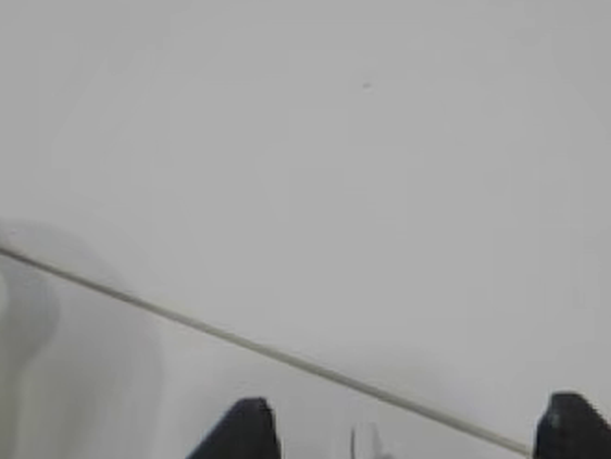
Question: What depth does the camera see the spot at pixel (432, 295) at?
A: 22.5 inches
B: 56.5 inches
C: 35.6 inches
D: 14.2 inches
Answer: D: 14.2 inches

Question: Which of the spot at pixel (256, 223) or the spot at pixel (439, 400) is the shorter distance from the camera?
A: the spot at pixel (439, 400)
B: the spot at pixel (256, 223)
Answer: A: the spot at pixel (439, 400)

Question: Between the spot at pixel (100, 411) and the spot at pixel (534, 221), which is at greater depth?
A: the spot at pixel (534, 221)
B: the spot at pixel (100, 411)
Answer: A: the spot at pixel (534, 221)

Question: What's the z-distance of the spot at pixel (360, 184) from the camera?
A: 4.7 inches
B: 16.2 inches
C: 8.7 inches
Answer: B: 16.2 inches

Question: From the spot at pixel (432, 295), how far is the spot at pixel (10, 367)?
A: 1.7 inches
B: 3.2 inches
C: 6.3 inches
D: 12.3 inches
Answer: C: 6.3 inches

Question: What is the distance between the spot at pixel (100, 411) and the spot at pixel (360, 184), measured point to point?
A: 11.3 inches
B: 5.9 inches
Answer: B: 5.9 inches

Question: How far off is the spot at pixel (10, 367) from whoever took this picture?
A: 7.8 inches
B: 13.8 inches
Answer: B: 13.8 inches

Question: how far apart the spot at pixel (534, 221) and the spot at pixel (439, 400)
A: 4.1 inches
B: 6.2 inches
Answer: A: 4.1 inches

